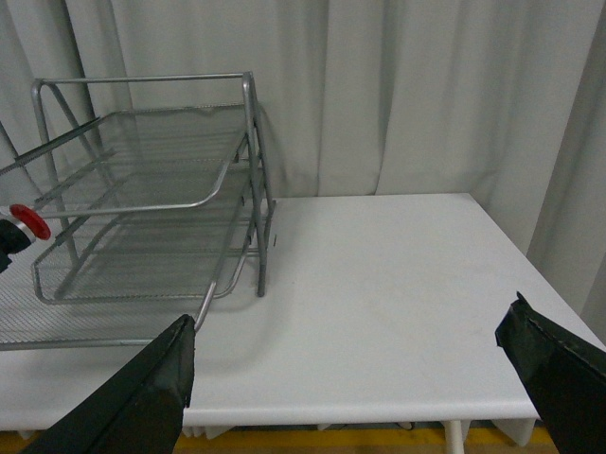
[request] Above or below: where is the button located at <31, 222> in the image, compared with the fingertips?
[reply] above
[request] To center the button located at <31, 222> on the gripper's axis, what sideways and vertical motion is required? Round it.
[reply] 10 in left; 4 in down
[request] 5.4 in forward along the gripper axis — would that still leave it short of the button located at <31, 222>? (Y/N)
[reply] Y
